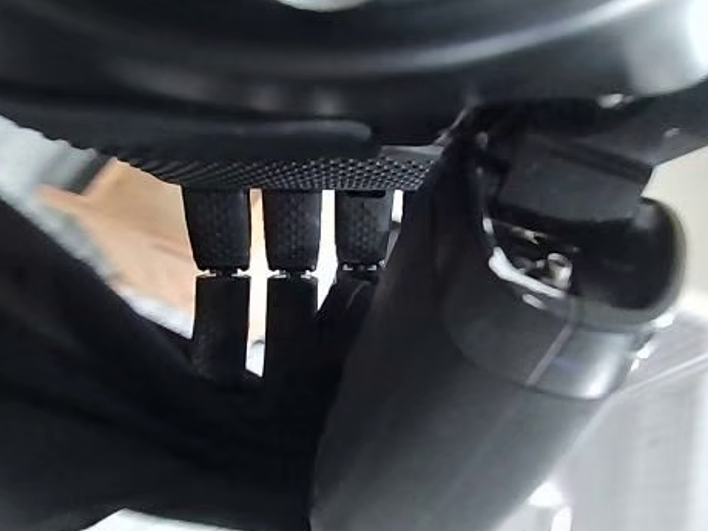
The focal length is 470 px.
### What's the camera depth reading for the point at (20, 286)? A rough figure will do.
4 inches

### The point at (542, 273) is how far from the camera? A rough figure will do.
3 inches

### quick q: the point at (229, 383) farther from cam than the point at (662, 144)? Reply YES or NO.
YES

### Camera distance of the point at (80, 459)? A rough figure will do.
4 inches

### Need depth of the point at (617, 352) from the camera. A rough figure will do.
3 inches

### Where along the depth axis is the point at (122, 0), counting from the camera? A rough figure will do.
2 inches

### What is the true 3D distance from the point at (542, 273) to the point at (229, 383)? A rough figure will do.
4 inches

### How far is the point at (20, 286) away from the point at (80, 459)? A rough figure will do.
2 inches

